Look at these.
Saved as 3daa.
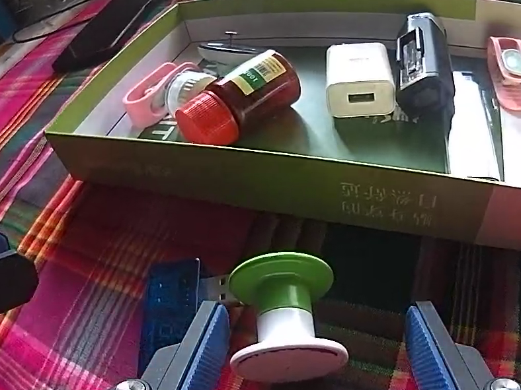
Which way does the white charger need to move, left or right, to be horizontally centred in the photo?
left
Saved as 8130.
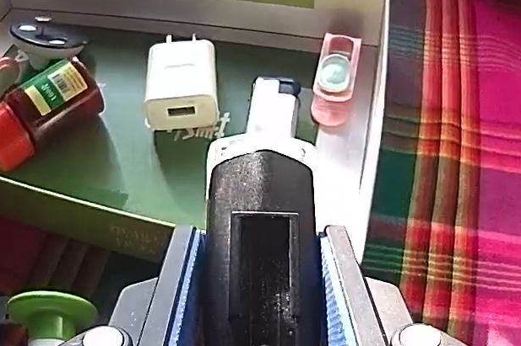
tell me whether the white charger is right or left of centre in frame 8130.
left
